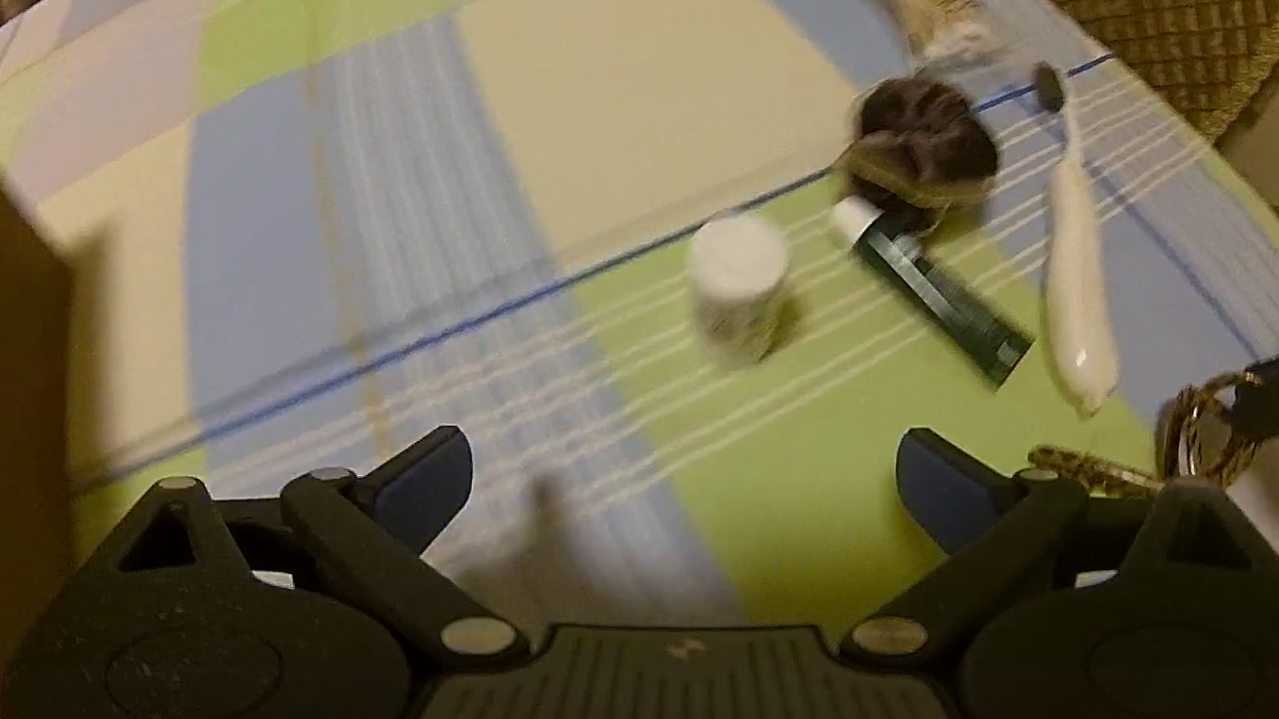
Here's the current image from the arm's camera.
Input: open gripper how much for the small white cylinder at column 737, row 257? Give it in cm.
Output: 2.5 cm
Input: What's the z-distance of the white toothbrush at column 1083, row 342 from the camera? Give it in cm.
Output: 20.5 cm
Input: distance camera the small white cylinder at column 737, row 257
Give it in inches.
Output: 7.3 in
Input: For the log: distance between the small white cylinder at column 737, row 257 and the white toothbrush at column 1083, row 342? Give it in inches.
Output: 4.8 in
